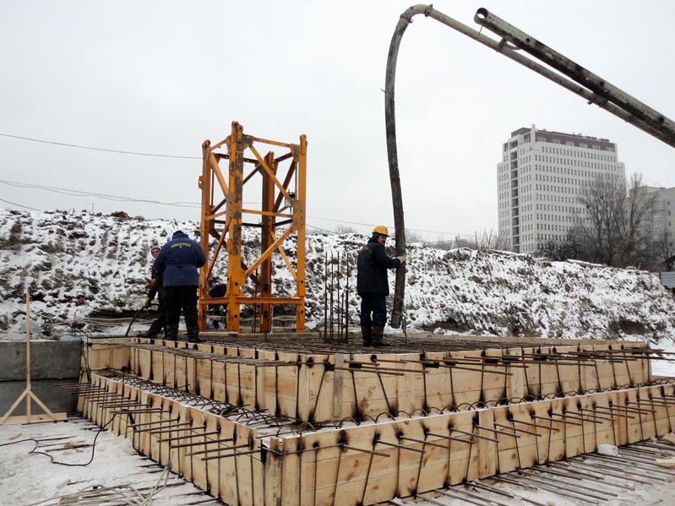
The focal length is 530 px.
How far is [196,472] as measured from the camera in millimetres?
4266

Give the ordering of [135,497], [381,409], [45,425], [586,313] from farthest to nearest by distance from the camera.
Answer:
[586,313], [45,425], [381,409], [135,497]

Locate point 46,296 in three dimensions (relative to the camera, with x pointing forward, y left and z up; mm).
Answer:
(11083, 6039, -894)

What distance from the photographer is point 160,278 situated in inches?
346

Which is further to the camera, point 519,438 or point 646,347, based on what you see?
point 646,347

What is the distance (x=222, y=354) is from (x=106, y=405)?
5.47ft

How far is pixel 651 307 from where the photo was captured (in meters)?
22.1

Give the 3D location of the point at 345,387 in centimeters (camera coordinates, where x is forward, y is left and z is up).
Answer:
(441, -7, -111)

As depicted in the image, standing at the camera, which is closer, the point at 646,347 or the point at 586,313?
the point at 646,347

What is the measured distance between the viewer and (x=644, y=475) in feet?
14.7

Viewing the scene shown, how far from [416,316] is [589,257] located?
30532 millimetres

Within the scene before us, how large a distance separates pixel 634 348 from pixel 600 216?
4525 cm

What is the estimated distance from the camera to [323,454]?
11.8 feet

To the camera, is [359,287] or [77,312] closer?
[359,287]

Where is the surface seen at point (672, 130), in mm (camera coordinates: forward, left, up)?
(7270, -4562, 1666)

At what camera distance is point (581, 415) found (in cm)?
525

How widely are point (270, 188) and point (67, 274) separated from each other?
490cm

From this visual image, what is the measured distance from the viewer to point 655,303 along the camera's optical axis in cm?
2246

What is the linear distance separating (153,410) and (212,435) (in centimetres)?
119

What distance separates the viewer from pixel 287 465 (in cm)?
338

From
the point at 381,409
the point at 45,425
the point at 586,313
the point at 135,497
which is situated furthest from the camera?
the point at 586,313

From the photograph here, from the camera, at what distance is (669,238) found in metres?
63.8

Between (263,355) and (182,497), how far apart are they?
1433 millimetres
